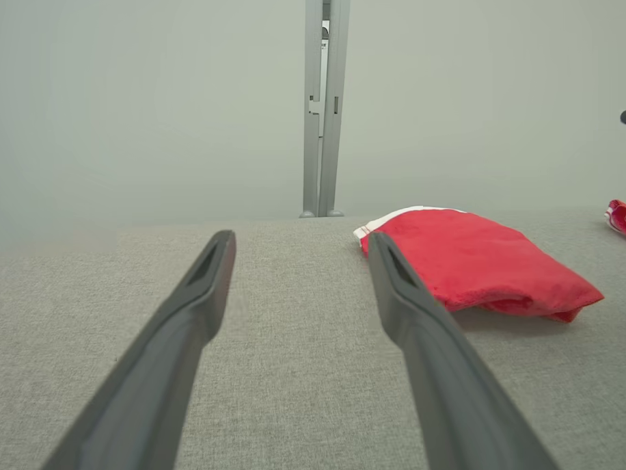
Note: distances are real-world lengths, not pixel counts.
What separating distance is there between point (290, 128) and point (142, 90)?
0.307 metres

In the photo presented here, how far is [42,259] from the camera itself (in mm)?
377

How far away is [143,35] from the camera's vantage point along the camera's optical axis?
583 millimetres

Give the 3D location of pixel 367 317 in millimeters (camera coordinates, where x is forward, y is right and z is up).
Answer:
(301, 47, -73)

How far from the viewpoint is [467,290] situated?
26.6 cm

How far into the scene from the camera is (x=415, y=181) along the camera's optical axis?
823 mm

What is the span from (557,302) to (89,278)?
43.7 centimetres

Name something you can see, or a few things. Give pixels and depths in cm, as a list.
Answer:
- red garment (479, 267): 29.2 cm

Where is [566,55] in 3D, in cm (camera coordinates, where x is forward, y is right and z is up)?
(72.9, 55.6, 39.3)

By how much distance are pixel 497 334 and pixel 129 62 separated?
72.6 centimetres

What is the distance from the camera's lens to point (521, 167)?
851 millimetres

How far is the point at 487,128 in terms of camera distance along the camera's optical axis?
0.784 meters

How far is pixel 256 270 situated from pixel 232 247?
0.260 m

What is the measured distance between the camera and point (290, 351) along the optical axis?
0.266 m

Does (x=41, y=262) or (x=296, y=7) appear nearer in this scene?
(x=41, y=262)

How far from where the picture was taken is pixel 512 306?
0.920ft

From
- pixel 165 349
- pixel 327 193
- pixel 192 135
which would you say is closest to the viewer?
pixel 165 349

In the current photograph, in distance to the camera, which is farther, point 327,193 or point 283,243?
point 327,193
